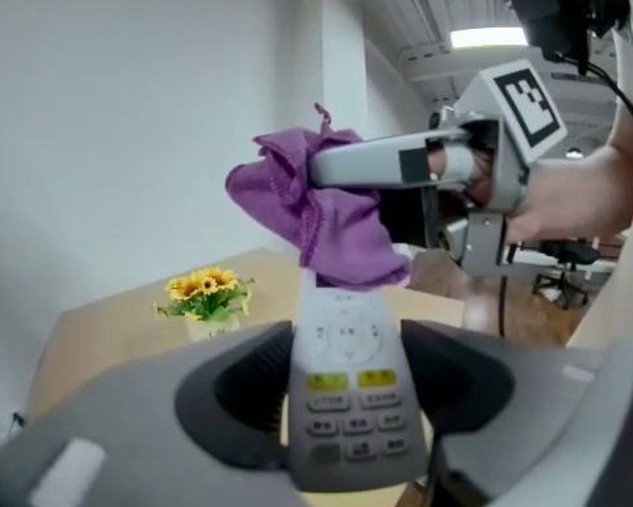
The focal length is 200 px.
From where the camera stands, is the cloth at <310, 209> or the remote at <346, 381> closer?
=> the remote
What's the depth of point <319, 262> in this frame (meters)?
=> 0.118 meters
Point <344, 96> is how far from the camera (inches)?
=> 38.5 inches
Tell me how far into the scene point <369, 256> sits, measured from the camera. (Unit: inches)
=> 4.7 inches
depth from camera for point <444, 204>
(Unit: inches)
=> 5.5 inches
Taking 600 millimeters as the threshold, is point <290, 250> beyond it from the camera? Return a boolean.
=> true
